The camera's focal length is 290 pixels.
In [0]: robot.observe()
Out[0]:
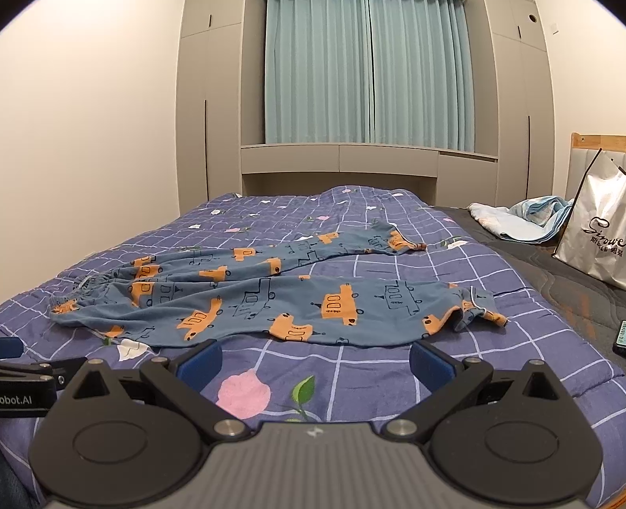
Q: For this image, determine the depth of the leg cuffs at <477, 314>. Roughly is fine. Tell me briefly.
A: Depth: 11 inches.
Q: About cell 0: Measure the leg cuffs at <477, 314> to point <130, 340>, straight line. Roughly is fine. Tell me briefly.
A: Close to 15 inches.
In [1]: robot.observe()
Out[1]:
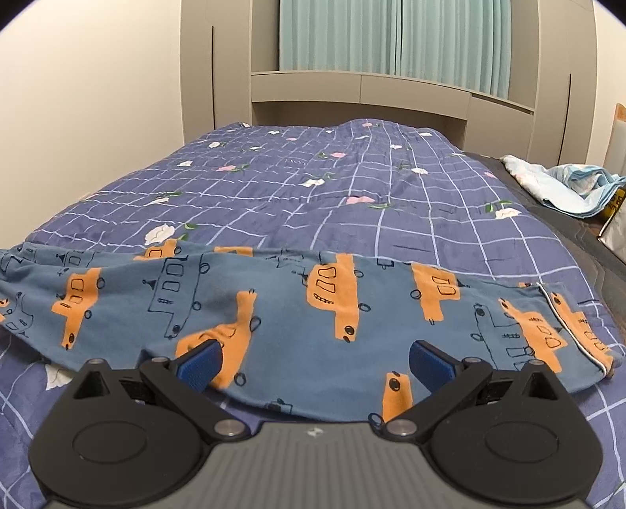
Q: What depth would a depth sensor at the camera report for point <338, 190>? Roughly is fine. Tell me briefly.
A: Roughly 19 inches from the viewpoint.
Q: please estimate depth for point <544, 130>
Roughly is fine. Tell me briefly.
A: Around 52 inches.
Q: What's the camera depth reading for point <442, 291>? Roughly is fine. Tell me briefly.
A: Roughly 9 inches.
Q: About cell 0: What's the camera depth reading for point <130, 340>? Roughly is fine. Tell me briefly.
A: About 11 inches from the camera.
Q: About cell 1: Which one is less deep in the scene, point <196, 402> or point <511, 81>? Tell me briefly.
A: Point <196, 402>, I think.
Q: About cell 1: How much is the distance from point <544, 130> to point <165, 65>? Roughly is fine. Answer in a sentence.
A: They're about 98 inches apart.
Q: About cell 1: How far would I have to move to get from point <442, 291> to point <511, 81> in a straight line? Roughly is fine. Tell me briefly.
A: 92 inches or so.
